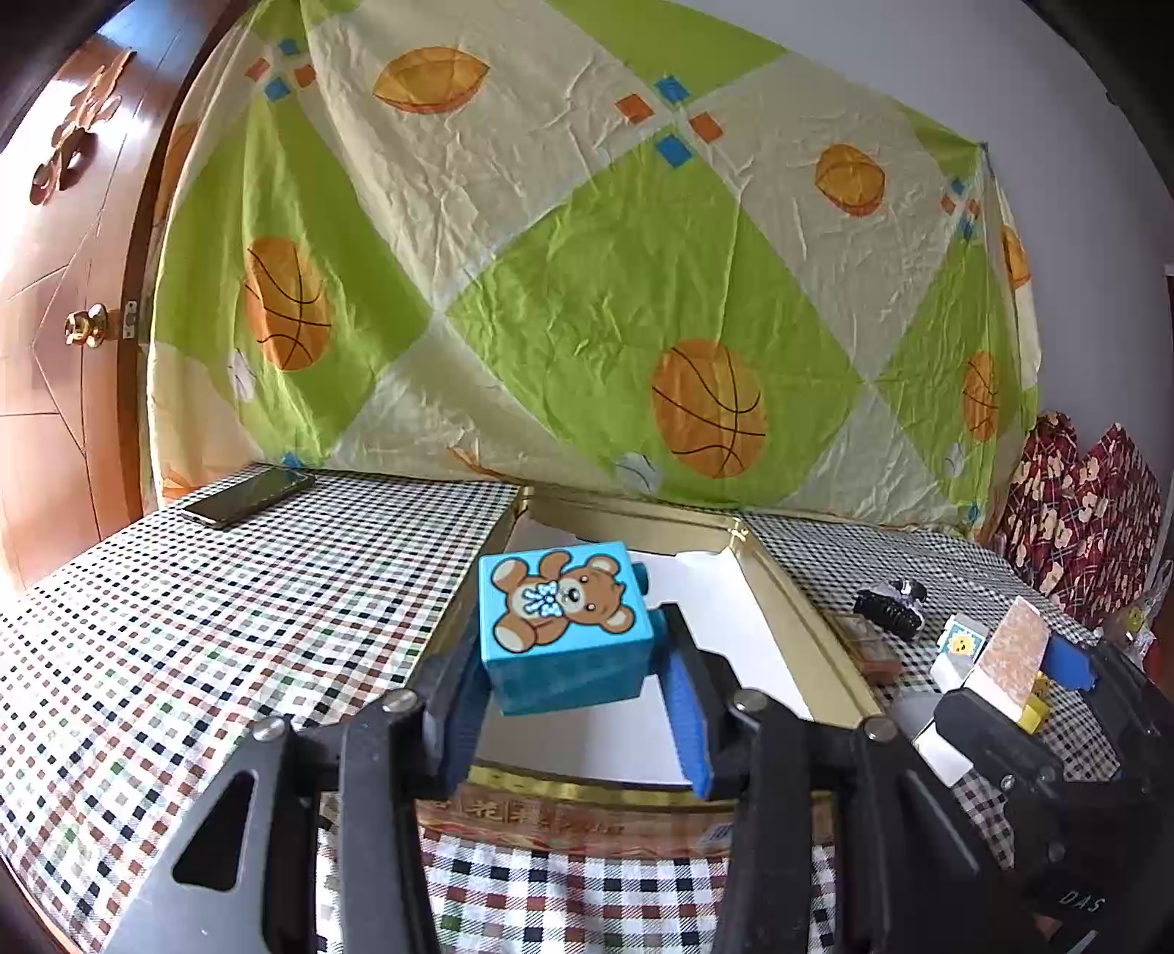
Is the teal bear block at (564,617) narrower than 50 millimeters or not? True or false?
True.
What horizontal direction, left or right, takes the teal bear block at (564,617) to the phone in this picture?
left
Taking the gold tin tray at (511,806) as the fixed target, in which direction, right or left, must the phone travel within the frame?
right
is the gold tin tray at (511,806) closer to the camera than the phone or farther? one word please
closer
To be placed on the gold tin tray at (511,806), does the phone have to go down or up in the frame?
down
